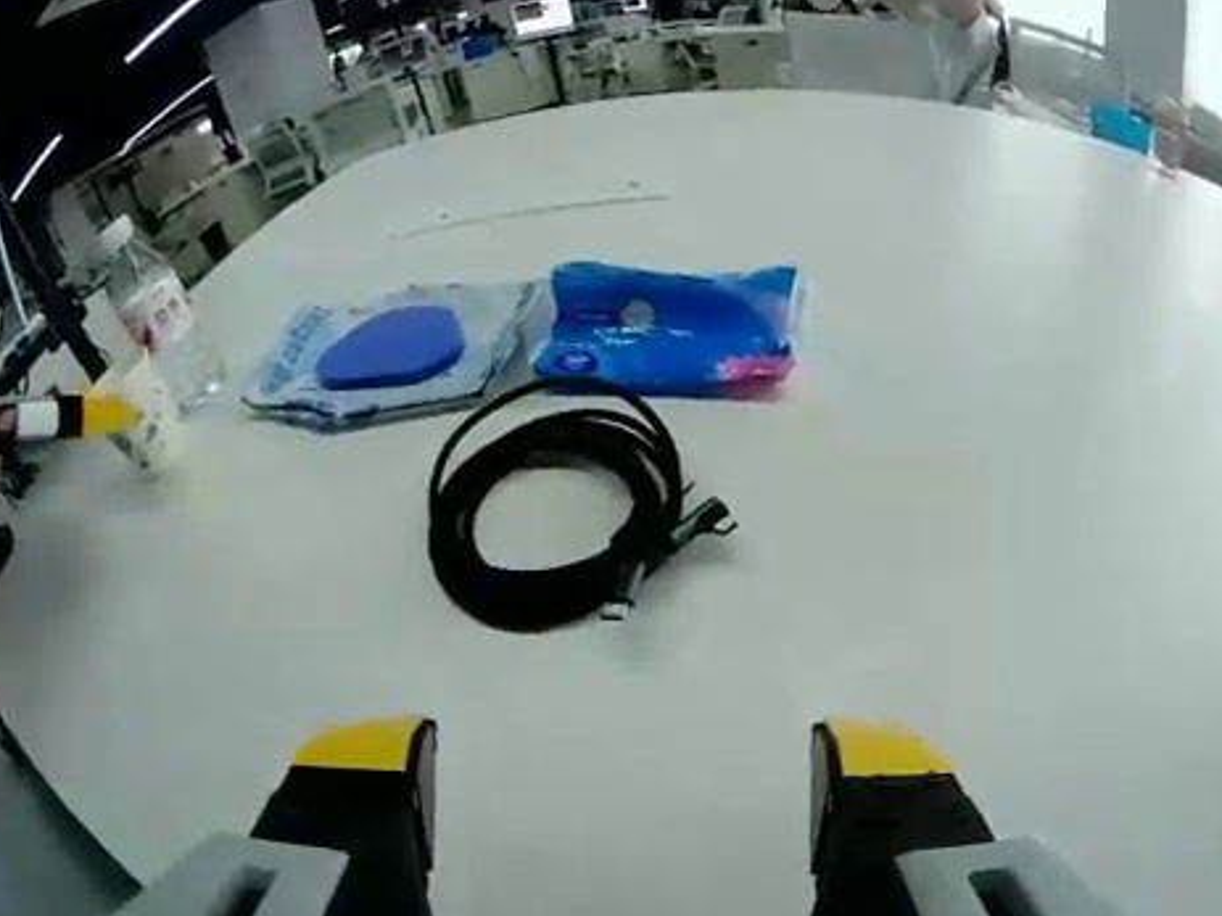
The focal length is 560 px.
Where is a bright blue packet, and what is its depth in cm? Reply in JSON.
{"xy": [647, 331], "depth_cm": 28.8}
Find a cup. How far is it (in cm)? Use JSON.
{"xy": [154, 442], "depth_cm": 29.1}
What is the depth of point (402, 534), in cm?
23.5
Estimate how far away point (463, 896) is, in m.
0.132
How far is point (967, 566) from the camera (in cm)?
17.6
